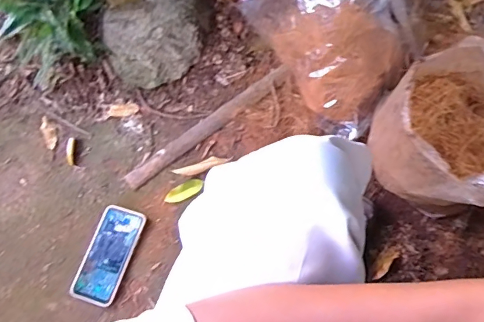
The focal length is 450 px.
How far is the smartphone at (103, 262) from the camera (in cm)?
81.6
